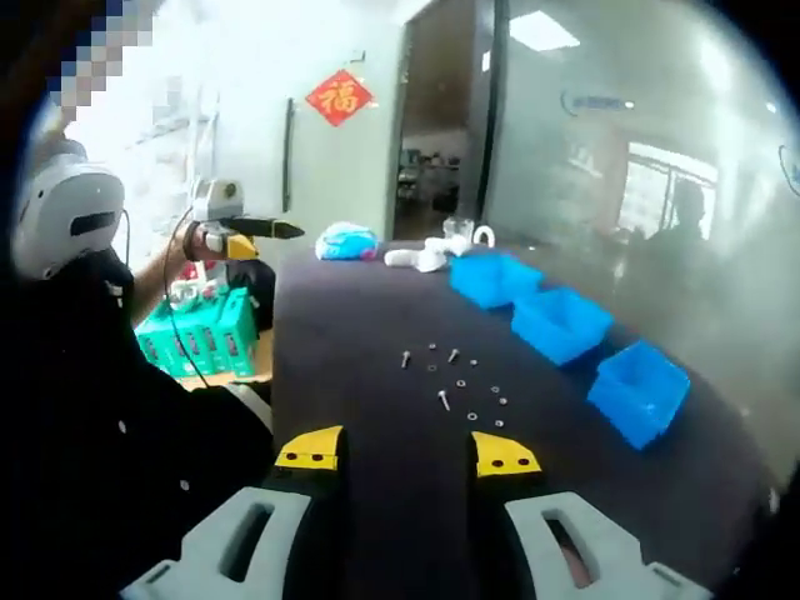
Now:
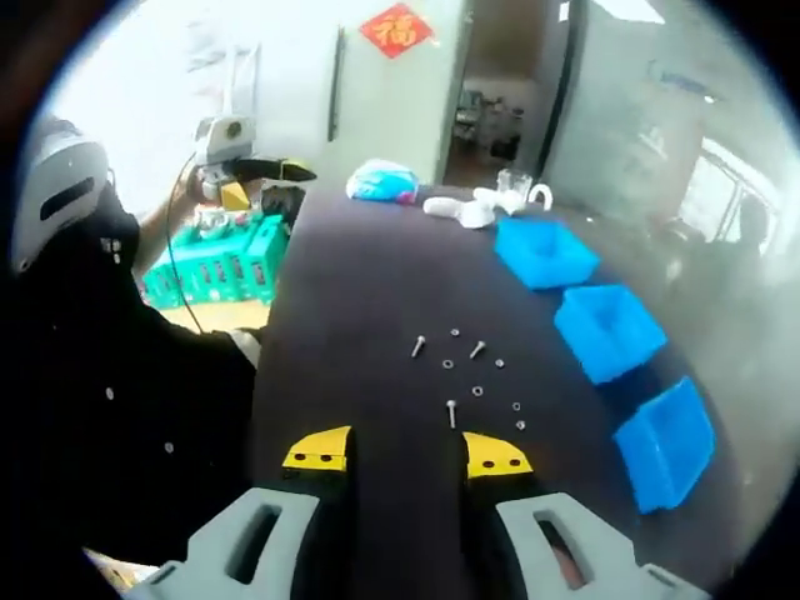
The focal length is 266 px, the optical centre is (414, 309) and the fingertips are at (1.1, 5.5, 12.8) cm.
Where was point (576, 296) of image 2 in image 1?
[526, 302]
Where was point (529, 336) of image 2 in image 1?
[493, 341]
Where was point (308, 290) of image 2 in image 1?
[300, 328]
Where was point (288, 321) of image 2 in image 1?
[291, 354]
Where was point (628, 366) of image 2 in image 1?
[585, 347]
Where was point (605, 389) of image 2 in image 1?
[568, 367]
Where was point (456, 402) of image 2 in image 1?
[446, 392]
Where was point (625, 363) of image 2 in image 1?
[582, 345]
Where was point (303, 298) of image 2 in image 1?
[297, 334]
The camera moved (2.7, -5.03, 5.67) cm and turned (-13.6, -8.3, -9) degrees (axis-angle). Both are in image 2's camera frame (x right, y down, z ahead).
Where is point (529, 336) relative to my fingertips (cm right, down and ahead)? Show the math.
Match in image 1: (493, 341)
Lens distortion: small
With the camera's turn undone = (493, 341) rotated by (13.6, 8.3, 9) degrees = (535, 293)
Disparity in y = 293 − 336 = -43 px
Pixels from centre = 293 − 309 = -16 px
Depth = (focal length × move down − pixels from centre × move ahead) ÷ disparity = (266 × (-5.03) − (-16) × 5.67) ÷ (-43) = (-1337.98 − (-90.72)) ÷ (-43) = -1247.26 ÷ (-43) = 29.0 cm
Right of the camera ≈ 13.6 cm
Down from the camera ≈ 3.3 cm
Offset = (right, down, depth) − fingertips = (13.6, 3.3, 29.0) − (1.1, 5.5, 12.8) = (12.5, -2.2, 16.2) cm
Would closing now pinch that exact spot? no
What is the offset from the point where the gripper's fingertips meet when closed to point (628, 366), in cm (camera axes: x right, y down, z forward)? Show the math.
Match in image 1: (585, 347)
Lens distortion: too large to triangulate
Depth by eye ≈ 23.1 cm
Right of the camera ≈ 25.0 cm
Down from the camera ≈ 6.8 cm
Offset = (right, down, depth) − fingertips = (25.0, 6.8, 23.1) − (1.1, 5.5, 12.8) = (23.9, 1.3, 10.3) cm
Would closing now pinch that exact spot? no
